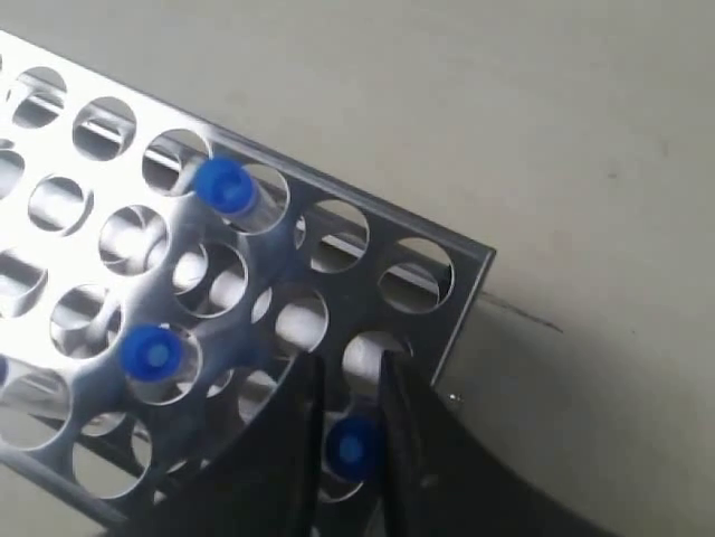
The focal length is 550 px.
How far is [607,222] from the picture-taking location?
0.24 m

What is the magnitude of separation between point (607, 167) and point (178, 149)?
7.22 inches

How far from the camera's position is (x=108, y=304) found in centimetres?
15.9

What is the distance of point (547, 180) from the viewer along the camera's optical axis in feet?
0.81

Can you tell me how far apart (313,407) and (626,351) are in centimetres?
18.0

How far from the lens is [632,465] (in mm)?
216

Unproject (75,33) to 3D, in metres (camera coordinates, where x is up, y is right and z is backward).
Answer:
(0.106, -0.141, -0.279)

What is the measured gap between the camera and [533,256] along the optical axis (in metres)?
0.24

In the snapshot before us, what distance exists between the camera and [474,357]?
230 millimetres

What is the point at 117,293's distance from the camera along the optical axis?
15.8 cm

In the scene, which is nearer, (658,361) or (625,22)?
(658,361)

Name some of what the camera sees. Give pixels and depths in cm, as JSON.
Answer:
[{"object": "blue-capped tube", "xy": [352, 446], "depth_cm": 11.1}, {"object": "rack", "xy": [448, 300], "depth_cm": 14.8}]

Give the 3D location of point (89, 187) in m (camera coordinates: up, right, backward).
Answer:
(0.017, -0.079, -0.165)

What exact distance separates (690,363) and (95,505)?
219mm

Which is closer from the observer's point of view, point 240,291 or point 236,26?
point 240,291

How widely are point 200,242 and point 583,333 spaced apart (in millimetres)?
161

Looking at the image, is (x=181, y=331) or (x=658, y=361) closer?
(x=181, y=331)

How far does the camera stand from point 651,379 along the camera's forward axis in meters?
0.22
